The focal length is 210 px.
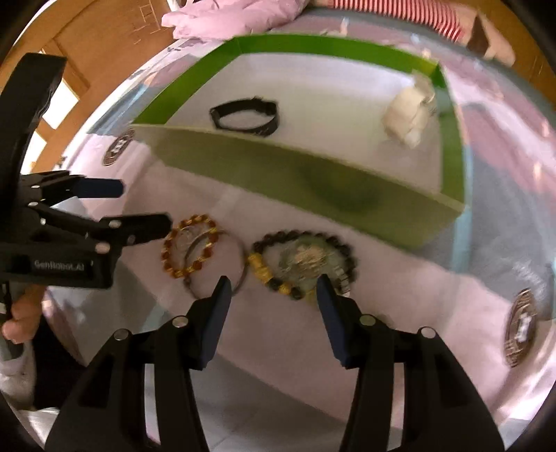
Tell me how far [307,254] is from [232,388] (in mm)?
117

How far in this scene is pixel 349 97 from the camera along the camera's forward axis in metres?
0.215

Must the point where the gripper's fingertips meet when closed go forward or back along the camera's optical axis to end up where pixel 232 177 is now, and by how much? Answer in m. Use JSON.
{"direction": "forward", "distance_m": 0.044}

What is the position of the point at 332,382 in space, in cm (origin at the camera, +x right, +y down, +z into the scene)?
(4.0, 10.8, 11.5)

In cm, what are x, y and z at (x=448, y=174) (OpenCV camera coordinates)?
(12.0, -3.6, 10.8)

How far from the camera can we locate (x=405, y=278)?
0.133 metres

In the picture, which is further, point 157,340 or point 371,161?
point 371,161

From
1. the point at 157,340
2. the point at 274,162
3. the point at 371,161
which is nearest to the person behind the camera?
the point at 157,340

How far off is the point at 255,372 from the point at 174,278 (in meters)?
0.103

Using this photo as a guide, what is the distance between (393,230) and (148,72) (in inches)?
29.33

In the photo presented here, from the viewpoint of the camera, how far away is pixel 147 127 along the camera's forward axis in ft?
0.490

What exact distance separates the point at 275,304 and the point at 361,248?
0.075 metres

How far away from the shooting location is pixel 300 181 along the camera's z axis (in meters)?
0.132

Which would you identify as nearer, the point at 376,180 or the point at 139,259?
the point at 376,180

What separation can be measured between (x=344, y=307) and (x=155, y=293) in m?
0.161

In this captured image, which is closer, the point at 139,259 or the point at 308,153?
the point at 308,153

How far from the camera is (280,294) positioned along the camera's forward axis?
148 mm

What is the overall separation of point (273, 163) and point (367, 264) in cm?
9.6

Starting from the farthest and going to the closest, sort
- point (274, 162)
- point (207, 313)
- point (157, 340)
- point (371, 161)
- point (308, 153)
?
point (371, 161) > point (274, 162) > point (308, 153) > point (207, 313) > point (157, 340)

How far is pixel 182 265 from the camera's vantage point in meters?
0.171

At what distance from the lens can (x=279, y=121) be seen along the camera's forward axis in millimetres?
216

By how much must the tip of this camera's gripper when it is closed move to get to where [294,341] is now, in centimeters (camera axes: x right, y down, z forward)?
(1.3, 4.3, 0.4)

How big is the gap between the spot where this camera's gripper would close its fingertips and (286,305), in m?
0.025

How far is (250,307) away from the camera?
148 millimetres

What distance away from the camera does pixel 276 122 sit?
20.6cm

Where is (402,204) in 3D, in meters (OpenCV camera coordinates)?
(0.069, -0.012, 0.100)

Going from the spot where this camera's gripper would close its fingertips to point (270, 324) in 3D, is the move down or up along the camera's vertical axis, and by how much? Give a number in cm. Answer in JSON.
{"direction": "down", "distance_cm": 3.3}
